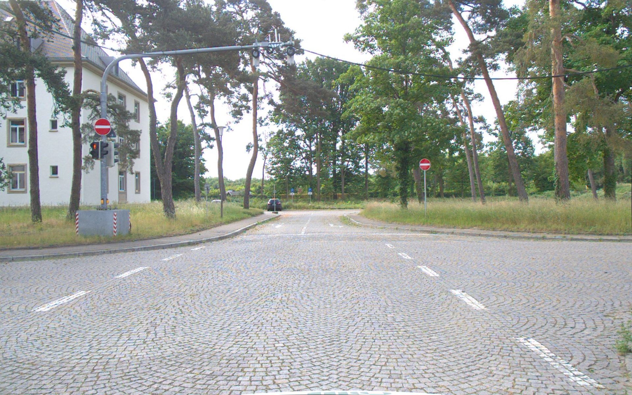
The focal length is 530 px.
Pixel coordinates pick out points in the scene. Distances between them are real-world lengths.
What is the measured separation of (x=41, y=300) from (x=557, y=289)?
8212 mm

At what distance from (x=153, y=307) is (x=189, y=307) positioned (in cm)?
58

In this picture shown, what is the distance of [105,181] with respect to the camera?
1847 inches

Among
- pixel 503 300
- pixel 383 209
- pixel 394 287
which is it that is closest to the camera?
pixel 503 300

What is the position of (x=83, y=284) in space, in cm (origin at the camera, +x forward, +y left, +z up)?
(979, 438, -158)

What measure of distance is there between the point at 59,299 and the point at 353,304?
4600 mm

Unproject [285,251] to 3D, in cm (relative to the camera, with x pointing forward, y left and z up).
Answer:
(1500, 99, -155)

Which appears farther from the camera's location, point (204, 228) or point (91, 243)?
point (204, 228)

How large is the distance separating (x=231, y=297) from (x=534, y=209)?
60.4ft

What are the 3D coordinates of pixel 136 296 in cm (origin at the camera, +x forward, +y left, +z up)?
(853, 297, -156)

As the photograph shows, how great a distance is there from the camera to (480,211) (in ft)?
81.9

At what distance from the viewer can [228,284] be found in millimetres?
9368

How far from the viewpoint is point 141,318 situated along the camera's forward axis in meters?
6.89

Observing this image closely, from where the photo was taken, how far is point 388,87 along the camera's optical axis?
1248 inches

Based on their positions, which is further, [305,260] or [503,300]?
[305,260]

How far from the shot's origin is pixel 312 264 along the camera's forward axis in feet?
39.6

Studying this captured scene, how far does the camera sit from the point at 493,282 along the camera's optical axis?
940 centimetres

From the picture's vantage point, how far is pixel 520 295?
324 inches

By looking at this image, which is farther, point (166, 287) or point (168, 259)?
point (168, 259)

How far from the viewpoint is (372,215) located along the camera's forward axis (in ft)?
126

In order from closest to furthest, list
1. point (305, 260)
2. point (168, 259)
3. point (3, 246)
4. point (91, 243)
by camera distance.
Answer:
point (305, 260)
point (168, 259)
point (3, 246)
point (91, 243)

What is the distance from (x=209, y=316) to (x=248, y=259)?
6.37m

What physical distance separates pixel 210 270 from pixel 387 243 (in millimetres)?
7964
